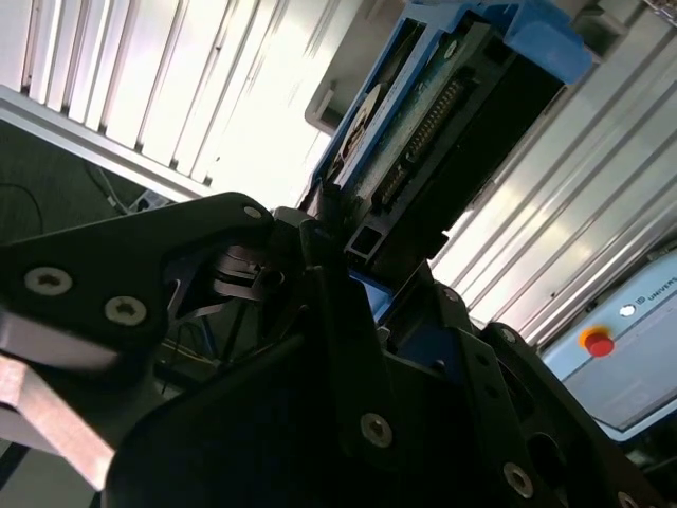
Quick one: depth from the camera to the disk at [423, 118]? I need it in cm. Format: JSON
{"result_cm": 11.3}
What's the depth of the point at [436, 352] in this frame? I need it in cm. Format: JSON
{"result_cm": 10.5}
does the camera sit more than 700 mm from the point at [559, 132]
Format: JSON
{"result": false}
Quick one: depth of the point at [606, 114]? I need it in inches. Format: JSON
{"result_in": 16.3}
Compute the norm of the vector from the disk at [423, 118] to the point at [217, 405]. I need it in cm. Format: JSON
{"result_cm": 8.8}
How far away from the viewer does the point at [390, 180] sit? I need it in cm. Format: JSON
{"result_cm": 12.0}
